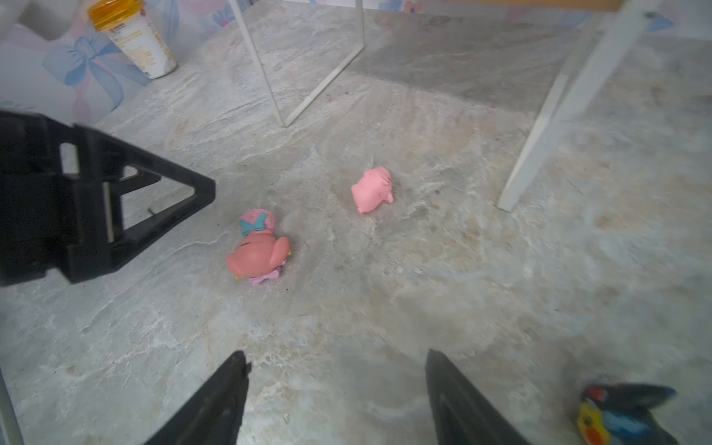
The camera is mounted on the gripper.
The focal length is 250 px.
Taking max over x of the image's centre point and the blue bow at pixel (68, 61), which would be picked, the centre or the object? Format: JSON

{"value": "the centre"}

Seen through the back of a slide of this image, which side holds the blue bow, right or left? Format: JSON

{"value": "right"}

